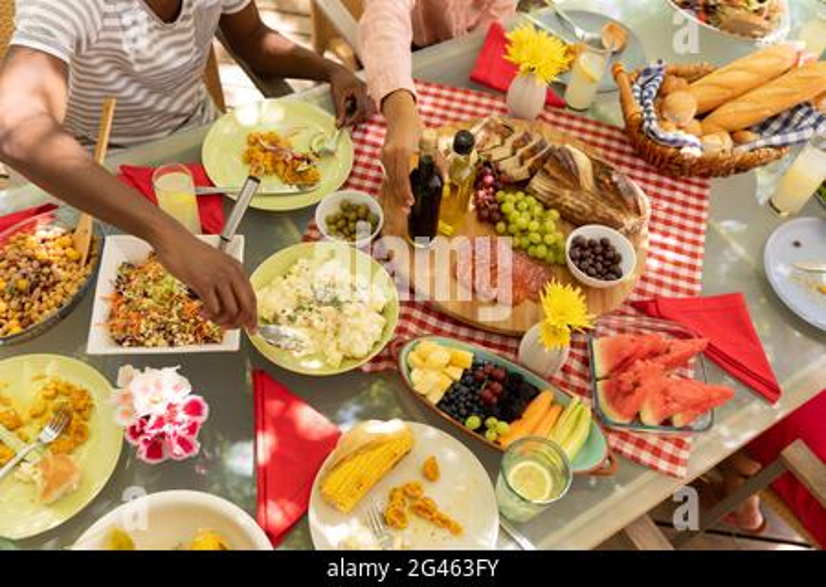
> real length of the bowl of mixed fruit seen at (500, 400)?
0.36 m
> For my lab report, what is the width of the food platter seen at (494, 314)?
0.41 m
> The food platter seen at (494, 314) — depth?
1.64 m
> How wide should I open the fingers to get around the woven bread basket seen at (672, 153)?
0.29 m
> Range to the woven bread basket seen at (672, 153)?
1.81 m
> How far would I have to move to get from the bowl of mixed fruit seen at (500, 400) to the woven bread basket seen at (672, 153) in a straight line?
0.60 m
